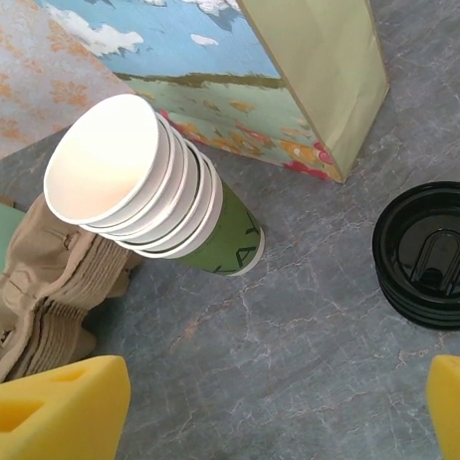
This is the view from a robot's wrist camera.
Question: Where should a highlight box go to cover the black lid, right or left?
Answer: right

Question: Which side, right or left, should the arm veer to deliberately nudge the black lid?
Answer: right

